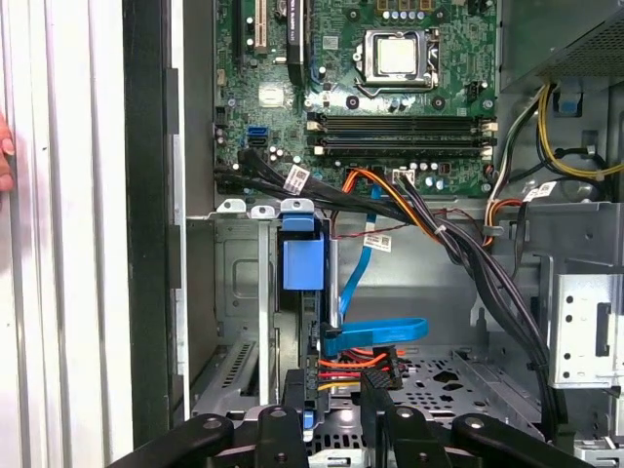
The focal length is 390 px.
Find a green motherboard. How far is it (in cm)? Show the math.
Position in the image: (386, 73)
Endpoints: (216, 95), (496, 98)
Size in the image = √((496 − 216)² + (98 − 95)²) = 280 px
Actual size ≈ 24.6 cm
Distance = focal length × actual size / size in the image = 390 × 24.6 / 280 = 34.3 cm
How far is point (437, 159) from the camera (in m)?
0.338
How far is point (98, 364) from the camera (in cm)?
36.7
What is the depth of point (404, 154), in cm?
33.4
